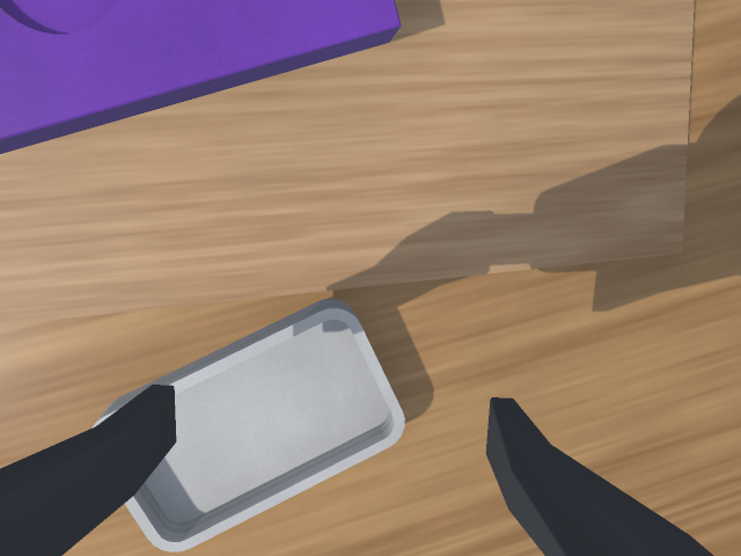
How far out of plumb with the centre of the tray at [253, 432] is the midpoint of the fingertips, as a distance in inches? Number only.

1.4

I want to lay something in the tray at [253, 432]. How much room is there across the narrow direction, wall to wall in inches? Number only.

2.0

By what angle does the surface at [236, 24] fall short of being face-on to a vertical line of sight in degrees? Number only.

0

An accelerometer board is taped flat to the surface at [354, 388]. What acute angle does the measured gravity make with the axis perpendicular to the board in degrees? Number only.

0

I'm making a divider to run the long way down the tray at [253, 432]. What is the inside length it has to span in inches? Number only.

3.6

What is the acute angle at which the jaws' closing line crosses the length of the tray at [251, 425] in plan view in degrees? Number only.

27

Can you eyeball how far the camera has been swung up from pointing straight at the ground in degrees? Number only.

14

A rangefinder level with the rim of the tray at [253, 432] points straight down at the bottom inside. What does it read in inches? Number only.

0.4

